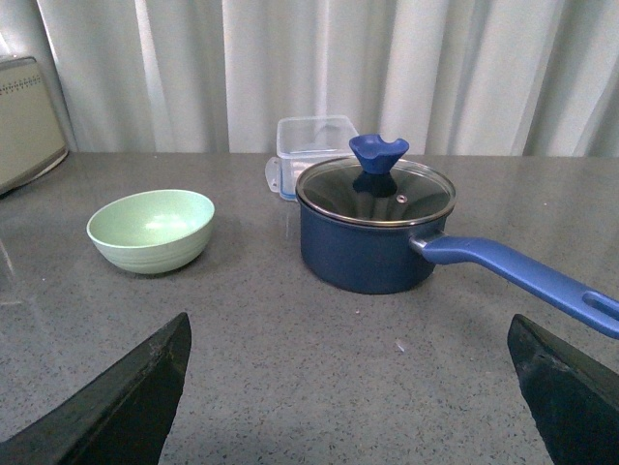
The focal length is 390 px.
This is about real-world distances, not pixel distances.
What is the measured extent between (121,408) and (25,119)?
0.76 m

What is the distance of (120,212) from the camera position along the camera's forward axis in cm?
46.0

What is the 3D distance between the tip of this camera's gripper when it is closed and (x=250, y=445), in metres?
0.21

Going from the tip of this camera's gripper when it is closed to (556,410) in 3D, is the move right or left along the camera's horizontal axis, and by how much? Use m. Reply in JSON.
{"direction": "right", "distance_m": 0.046}

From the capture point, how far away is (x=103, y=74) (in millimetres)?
705

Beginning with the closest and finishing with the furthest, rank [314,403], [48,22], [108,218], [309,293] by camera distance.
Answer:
1. [314,403]
2. [309,293]
3. [108,218]
4. [48,22]

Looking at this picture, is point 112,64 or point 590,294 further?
point 112,64

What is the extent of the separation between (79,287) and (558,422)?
44.5 centimetres

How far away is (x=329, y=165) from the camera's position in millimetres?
468

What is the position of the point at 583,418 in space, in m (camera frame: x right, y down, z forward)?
(0.054, 0.036, 0.076)

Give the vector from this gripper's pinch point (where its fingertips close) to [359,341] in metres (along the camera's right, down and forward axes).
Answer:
(0.037, 0.071, 0.245)

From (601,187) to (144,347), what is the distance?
0.78 meters

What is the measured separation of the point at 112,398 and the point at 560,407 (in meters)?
0.09

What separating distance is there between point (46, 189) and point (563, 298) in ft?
2.36

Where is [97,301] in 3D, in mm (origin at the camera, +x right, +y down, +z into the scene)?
(-217, 66, 391)

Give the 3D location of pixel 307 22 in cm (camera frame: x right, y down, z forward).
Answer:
(-0.5, -37.4, 66.8)

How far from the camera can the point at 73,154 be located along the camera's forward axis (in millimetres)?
772

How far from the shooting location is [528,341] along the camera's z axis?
0.301 ft

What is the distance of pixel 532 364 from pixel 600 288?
0.42 metres

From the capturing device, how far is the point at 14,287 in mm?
410

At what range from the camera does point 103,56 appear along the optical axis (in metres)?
0.69

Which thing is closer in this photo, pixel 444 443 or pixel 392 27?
pixel 444 443

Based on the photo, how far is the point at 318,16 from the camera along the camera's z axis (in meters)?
0.66

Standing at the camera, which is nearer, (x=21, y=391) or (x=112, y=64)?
(x=21, y=391)

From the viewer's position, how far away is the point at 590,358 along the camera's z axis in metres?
0.08

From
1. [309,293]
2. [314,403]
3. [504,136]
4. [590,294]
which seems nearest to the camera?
[590,294]

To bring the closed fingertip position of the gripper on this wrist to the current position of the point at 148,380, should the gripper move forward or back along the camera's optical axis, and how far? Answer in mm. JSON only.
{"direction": "back", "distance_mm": 23}
